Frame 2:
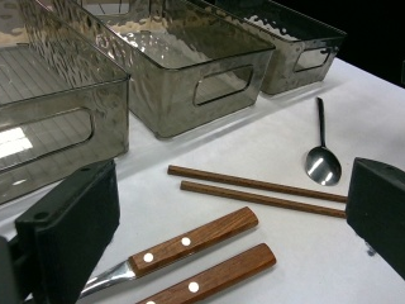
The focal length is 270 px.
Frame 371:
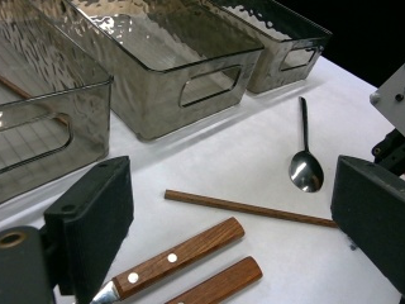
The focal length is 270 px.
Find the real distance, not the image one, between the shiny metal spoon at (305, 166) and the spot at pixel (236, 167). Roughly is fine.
Just about 8 centimeters.
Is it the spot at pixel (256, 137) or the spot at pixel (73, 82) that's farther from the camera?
The spot at pixel (256, 137) lies farther out.
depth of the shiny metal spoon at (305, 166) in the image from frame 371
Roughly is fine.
29 centimeters or so.
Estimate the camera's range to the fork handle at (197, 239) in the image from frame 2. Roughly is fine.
19 centimeters from the camera.
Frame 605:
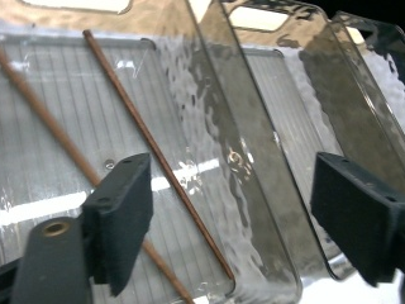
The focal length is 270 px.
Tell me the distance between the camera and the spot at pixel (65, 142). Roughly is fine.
About 21 centimeters.
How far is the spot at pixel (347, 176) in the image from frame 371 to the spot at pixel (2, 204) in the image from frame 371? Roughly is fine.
It comes to 21 centimeters.
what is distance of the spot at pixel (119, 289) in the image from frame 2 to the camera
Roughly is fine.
16 centimeters, roughly.
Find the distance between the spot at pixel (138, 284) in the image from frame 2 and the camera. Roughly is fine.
The depth is 17 centimeters.
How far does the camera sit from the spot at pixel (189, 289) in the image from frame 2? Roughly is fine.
16 centimeters.
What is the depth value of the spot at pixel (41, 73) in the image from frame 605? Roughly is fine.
About 23 centimeters.
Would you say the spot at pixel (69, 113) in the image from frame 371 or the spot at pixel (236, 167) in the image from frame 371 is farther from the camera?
The spot at pixel (236, 167) in the image from frame 371 is farther.
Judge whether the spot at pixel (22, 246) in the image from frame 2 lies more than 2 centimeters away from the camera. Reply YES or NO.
YES
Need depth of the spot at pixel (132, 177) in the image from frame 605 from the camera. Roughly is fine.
Depth: 8 centimeters.
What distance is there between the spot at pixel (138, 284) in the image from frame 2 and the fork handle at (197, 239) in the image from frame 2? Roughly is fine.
4 centimeters
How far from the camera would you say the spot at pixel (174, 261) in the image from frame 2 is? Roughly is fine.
The spot at pixel (174, 261) in the image from frame 2 sits about 18 centimeters away.
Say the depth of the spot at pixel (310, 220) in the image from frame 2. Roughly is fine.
About 23 centimeters.
